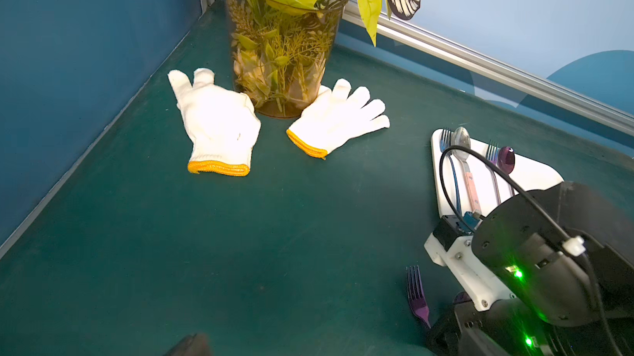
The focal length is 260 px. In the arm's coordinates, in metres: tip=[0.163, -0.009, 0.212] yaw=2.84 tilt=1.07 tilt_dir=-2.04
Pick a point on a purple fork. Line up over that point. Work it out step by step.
Purple fork: at (415, 295)
Where the gripper would land: (278, 348)
Error right in the image ~ 0.163 m
Error up in the image ~ 0.053 m
Image right, in the arm's axes = (cos(yaw), sin(yaw)) = (cos(2.84), sin(2.84)) = (-0.955, 0.297)
Image up, in the arm's axes = (-sin(yaw), cos(yaw)) = (-0.297, -0.955)
Move = error right * image right + error up * image up = 0.163 * (-0.955, 0.297) + 0.053 * (-0.297, -0.955) = (-0.171, -0.002) m
New position = tip + move = (0.163, -0.009) + (-0.171, -0.002) = (-0.008, -0.011) m
Distance to move = sqrt((-0.171)**2 + (-0.002)**2) = 0.171 m
Already lined up (within 0.02 m)? 0.171 >= 0.02, so no
